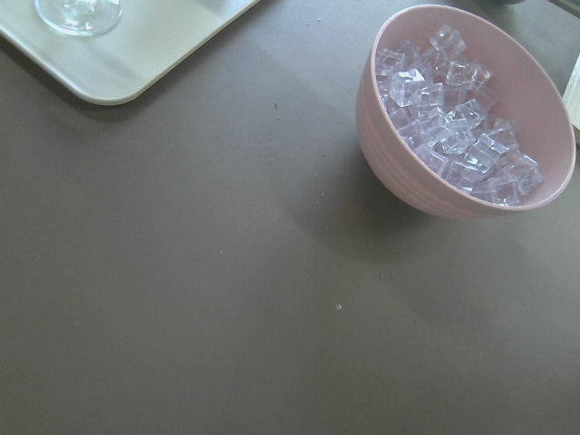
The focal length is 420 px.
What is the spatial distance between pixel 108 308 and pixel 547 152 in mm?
384

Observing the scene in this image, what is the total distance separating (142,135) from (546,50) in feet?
1.689

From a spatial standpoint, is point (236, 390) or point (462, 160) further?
point (462, 160)

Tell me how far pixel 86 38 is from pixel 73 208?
0.153m

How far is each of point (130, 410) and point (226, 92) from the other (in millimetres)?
266

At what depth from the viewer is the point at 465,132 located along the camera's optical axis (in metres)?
0.379

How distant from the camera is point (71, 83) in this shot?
1.100 ft

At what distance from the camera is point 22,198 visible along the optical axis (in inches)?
11.83

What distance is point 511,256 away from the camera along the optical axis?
1.363ft

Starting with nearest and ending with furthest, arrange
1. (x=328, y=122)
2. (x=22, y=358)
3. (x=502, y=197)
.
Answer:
1. (x=22, y=358)
2. (x=502, y=197)
3. (x=328, y=122)

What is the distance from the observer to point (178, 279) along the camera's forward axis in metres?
0.311

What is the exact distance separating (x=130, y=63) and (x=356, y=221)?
0.237m

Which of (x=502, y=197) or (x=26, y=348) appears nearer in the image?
(x=26, y=348)

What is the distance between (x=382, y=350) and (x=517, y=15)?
480mm

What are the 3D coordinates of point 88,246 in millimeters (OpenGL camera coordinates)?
(-145, -19, -301)

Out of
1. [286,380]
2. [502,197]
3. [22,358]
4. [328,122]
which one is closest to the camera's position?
[22,358]

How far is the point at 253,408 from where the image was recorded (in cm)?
29.7

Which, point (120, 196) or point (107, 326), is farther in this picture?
point (120, 196)

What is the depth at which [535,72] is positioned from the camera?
0.392 m

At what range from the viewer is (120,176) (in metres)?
0.325

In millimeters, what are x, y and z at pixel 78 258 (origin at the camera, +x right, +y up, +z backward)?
(-149, -27, -297)

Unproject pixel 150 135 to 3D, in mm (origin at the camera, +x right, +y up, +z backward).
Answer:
(-114, 69, -344)

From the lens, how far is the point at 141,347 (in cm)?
28.9
